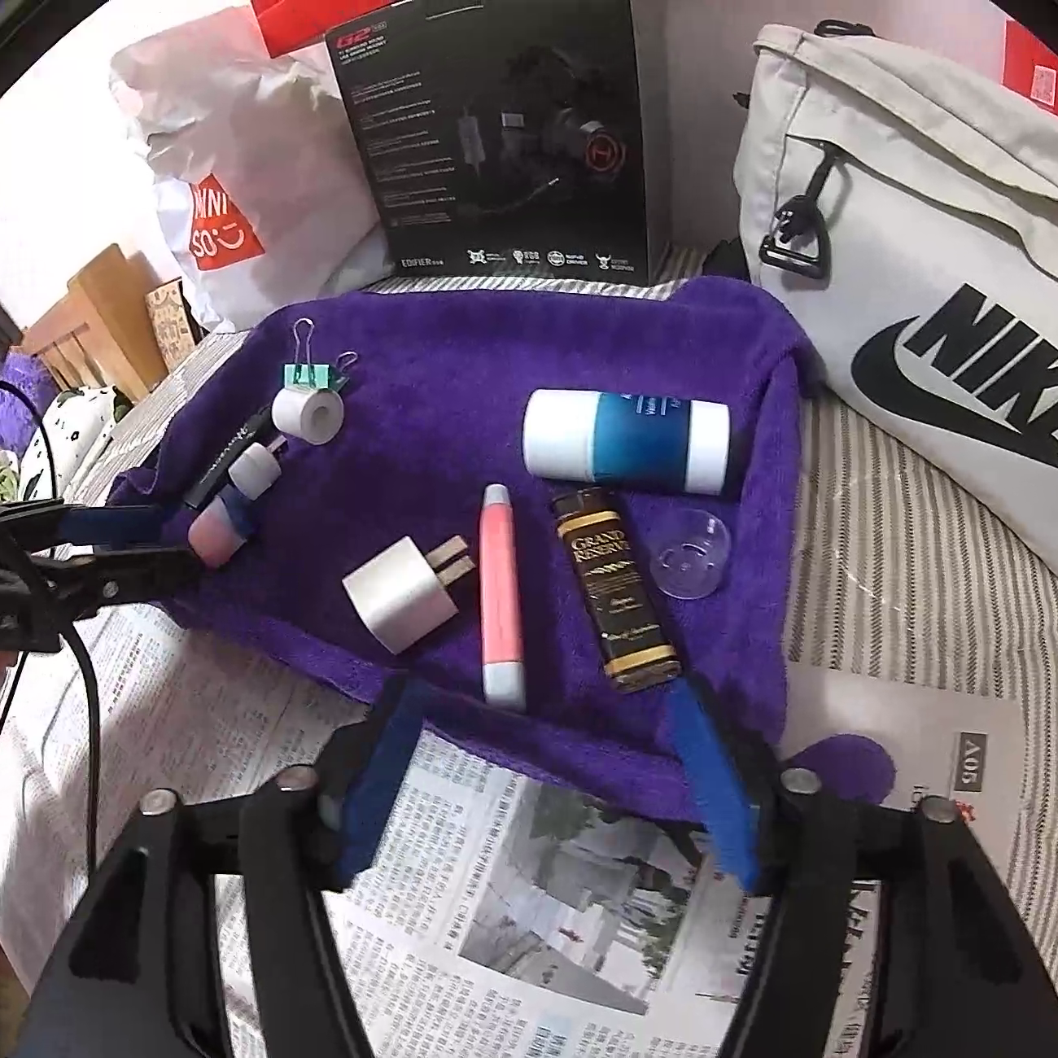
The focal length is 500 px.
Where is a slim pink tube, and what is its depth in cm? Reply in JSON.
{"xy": [500, 596], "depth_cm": 16.2}
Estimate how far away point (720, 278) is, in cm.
21.7
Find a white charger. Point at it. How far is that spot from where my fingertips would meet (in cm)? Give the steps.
Where the fingertips would meet: at (553, 692), depth ≈ 12.9 cm
White charger: at (400, 596), depth ≈ 15.5 cm
Forward = object depth − fingertip depth = 15.5 − 12.9 = 2.6 cm
Right of the fingertips ≈ -4.9 cm
Down from the fingertips ≈ -2.3 cm
Distance = √(forward² + right² + down²) = √(2.6² + (-4.9)² + (-2.3)²) = 6.0 cm
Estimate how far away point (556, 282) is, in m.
0.32
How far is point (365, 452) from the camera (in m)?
0.23
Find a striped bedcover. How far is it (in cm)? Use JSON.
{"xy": [911, 585], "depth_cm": 16.3}
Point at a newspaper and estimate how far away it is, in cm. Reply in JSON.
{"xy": [518, 916], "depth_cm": 12.2}
